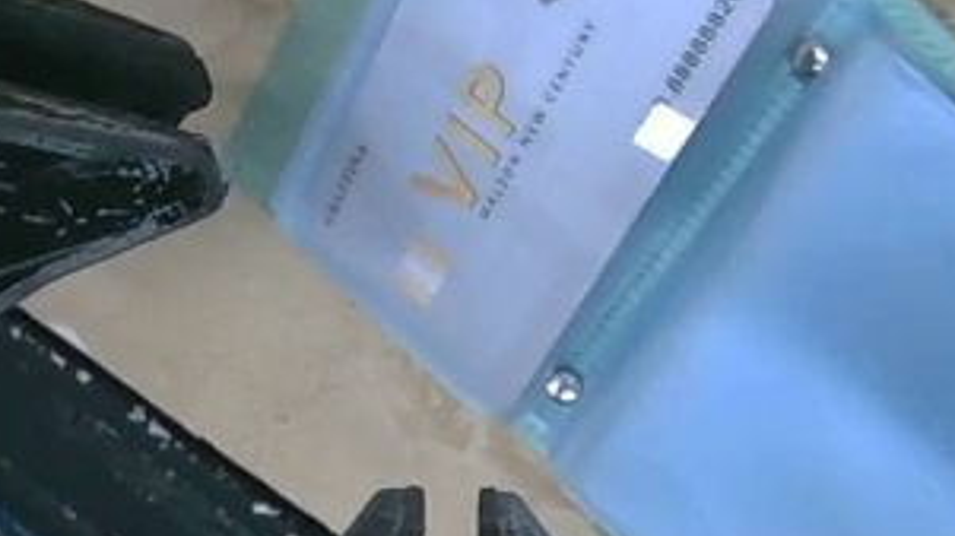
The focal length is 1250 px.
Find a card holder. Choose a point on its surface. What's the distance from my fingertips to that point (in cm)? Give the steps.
Where the fingertips would meet: at (444, 518), depth ≈ 14.9 cm
Card holder: at (858, 347), depth ≈ 17.9 cm
Forward = object depth - fingertip depth = 17.9 - 14.9 = 3.0 cm
Right of the fingertips ≈ 5.9 cm
Down from the fingertips ≈ -2.1 cm
Straight-line distance = sqrt(forward^2 + right^2 + down^2) = sqrt(3.0^2 + 5.9^2 + (-2.1)^2) = 6.9 cm
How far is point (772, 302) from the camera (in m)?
0.18
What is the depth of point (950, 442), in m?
0.18
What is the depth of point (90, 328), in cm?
29.3
